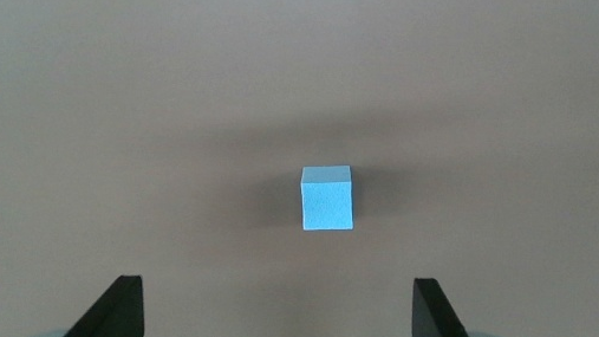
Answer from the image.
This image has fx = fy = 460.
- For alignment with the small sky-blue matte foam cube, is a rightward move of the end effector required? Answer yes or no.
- yes
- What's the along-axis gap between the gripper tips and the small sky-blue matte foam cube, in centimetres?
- Something like 36.4 centimetres.
